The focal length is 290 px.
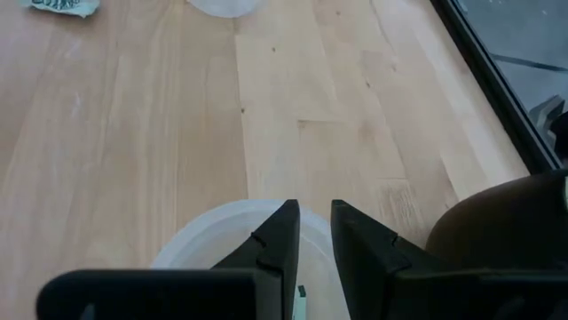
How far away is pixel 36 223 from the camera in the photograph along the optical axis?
15.8 centimetres

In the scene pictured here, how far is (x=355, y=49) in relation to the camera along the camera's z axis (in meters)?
0.320

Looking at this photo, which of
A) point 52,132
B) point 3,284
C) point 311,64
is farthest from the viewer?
point 311,64

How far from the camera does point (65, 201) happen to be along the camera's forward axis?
167 mm

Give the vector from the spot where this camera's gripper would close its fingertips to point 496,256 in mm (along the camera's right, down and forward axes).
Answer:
(97, 30, 36)

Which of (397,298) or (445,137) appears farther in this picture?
(445,137)

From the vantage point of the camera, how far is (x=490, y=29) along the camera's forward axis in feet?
7.929

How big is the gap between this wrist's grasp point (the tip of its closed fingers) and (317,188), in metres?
0.111

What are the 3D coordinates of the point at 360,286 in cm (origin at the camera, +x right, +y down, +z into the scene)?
(1.9, 3.3, 7.5)

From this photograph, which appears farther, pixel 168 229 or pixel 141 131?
pixel 141 131

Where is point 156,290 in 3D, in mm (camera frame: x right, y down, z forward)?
(-16, 16, 35)

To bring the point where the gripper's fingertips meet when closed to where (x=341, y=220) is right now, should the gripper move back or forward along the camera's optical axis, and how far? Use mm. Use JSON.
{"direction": "back", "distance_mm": 20}

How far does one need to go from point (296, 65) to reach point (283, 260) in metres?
0.246

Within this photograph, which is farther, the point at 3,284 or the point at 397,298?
the point at 3,284

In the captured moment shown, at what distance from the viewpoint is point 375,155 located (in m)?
0.253

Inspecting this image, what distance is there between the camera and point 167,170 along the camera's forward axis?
7.61 inches

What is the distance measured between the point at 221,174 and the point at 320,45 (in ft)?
0.612

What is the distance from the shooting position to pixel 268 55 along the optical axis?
0.903ft

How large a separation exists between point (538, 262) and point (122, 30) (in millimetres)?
316

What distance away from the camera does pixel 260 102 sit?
0.244 m

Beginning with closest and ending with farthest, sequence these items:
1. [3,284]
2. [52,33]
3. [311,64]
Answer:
[3,284] → [52,33] → [311,64]

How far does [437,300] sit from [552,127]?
7.285 ft

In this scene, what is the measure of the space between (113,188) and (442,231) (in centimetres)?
21.2

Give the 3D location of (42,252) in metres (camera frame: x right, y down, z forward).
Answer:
(-0.131, 0.048, 0.152)

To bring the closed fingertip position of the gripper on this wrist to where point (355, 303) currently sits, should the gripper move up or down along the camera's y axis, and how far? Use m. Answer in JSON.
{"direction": "down", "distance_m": 0.021}

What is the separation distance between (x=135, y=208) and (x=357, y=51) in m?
0.271

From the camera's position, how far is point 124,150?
19.1cm
